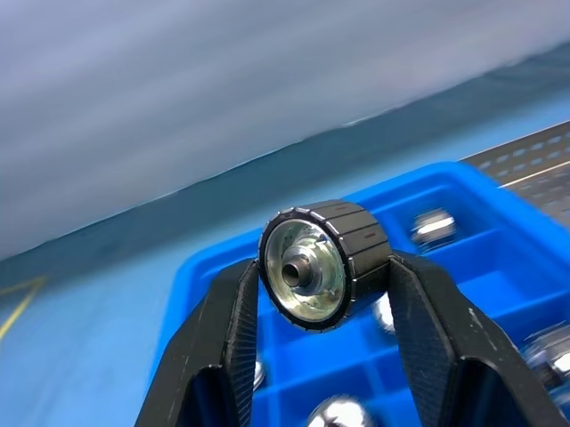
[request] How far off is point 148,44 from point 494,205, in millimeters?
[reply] Roughly 408mm in a straight line.
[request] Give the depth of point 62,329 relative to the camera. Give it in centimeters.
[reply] Its depth is about 36.8cm.
